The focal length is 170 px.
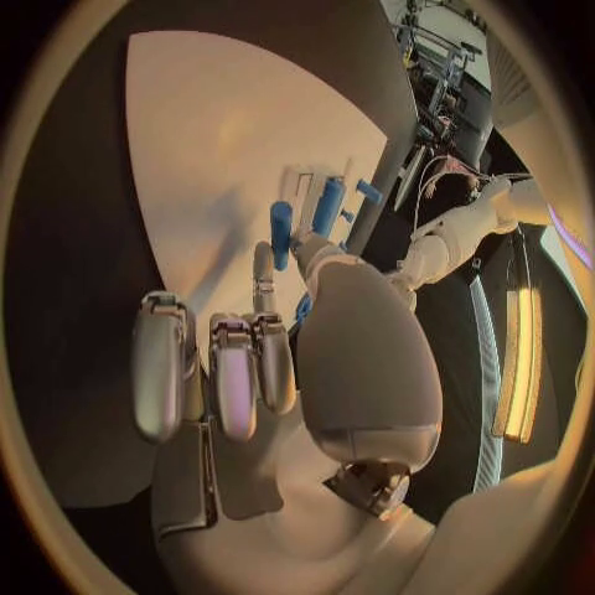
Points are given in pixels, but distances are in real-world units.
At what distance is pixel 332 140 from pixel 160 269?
18.2cm

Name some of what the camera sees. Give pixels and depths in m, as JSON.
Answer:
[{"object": "blue block", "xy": [329, 205], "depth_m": 0.160}, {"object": "task board", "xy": [212, 138], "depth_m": 0.069}]

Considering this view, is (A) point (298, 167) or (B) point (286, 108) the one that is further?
(A) point (298, 167)

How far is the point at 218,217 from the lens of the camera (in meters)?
0.10

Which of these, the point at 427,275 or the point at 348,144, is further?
the point at 427,275

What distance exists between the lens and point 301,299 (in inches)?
14.10

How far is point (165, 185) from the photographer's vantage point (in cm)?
6.4

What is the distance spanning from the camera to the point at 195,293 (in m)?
0.12

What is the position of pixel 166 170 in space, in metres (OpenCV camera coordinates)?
(-0.064, -0.051, 0.060)

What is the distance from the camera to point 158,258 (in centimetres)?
8.0

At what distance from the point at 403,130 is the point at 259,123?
473mm

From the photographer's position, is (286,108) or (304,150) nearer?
(286,108)

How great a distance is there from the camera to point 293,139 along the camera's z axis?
11.1cm

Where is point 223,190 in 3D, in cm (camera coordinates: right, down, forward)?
(-4.5, -5.5, 9.4)

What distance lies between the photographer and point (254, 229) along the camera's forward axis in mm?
138

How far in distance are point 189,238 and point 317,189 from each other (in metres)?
0.12

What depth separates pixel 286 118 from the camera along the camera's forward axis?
9.5cm

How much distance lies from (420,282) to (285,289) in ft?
1.01
